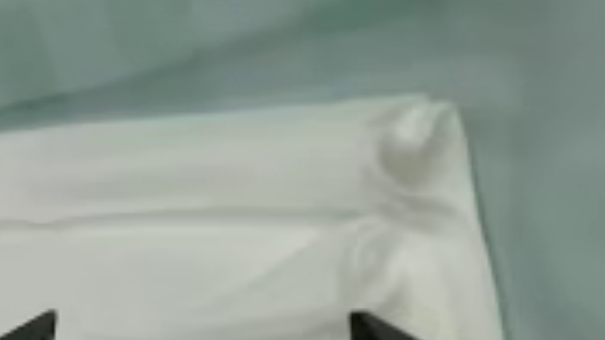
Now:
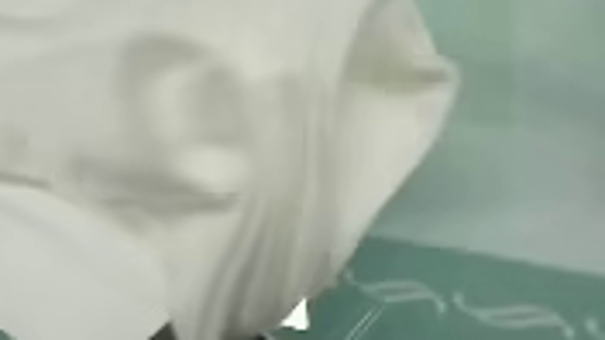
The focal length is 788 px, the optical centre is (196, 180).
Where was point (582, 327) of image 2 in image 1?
out of view
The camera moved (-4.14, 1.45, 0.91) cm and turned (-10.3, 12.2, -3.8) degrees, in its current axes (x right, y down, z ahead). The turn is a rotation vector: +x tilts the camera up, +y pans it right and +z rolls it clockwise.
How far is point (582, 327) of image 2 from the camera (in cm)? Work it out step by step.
Same point in image 1: out of view, so can't triangulate
Depth by eye: about 21.9 cm
